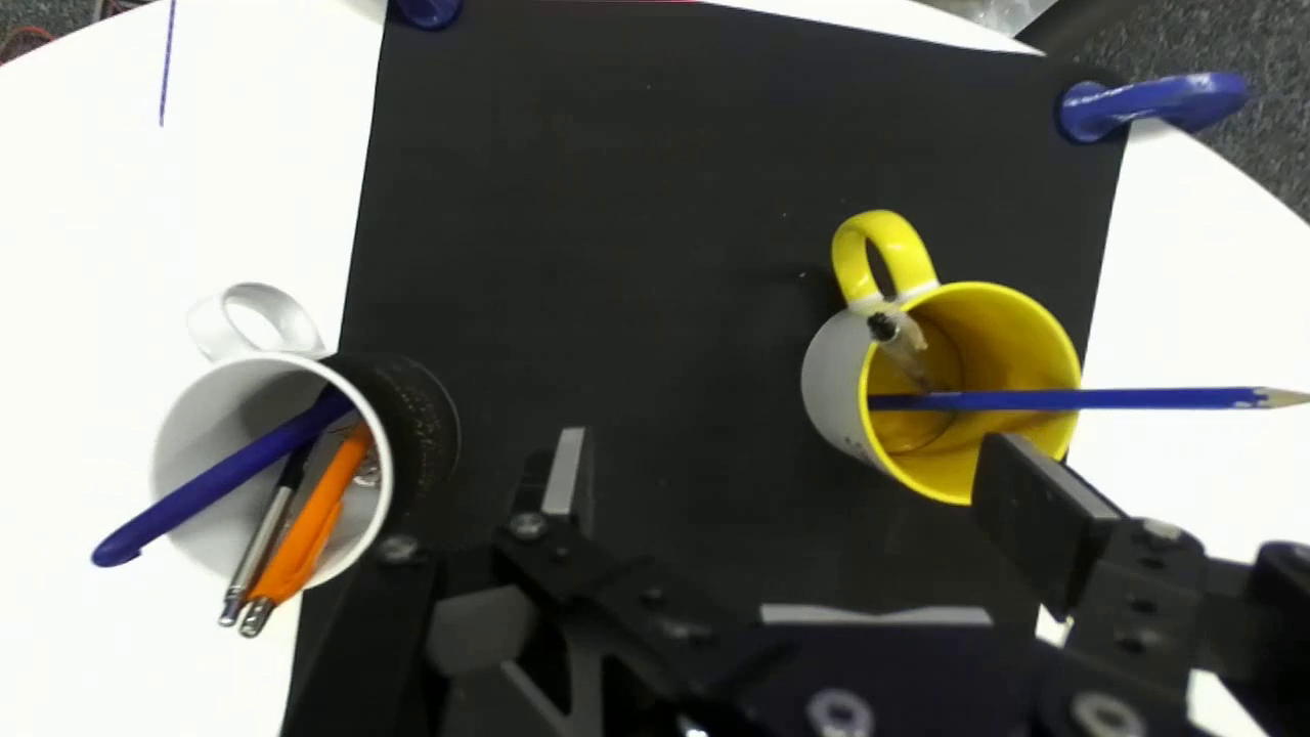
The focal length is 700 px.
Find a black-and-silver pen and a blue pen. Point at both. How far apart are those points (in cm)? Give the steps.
Black-and-silver pen: at (257, 554), depth ≈ 25.4 cm
Blue pen: at (302, 428), depth ≈ 29.0 cm
Gap in the image plane ≈ 4.2 cm
Depth gap = 29.0 − 25.4 = 3.6 cm
Total distance = √(gap in the image plane² + depth gap²) = √(4.2² + 3.6²) = 5.5 cm
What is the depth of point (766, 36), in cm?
34.6
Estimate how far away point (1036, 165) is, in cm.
34.8
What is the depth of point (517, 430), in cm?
35.2
